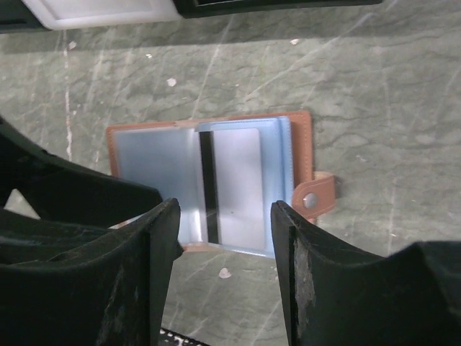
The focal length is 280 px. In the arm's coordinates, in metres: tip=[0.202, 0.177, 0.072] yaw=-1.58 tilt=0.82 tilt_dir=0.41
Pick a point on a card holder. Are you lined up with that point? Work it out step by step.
Card holder: at (310, 190)
Going straight down, the gripper lands at: (259, 186)
Gap right in the image ≈ 0.037 m
Gap up in the image ≈ 0.005 m
Image right, in the arm's axes = (cos(yaw), sin(yaw)) = (cos(-1.58), sin(-1.58)) = (-0.009, -1.000)
Image up, in the arm's axes = (-sin(yaw), cos(yaw)) = (1.000, -0.009)
Move = gap right × image right + gap up × image up = 0.037 × (-0.009, -1.000) + 0.005 × (1.000, -0.009) = (0.005, -0.037) m
New position = tip + move = (0.202, 0.177) + (0.005, -0.037) = (0.207, 0.140) m
Distance to move = √(0.005² + (-0.037)²) = 0.037 m
Lined up (within 0.02 m)? 0.037 ≥ 0.02, so no
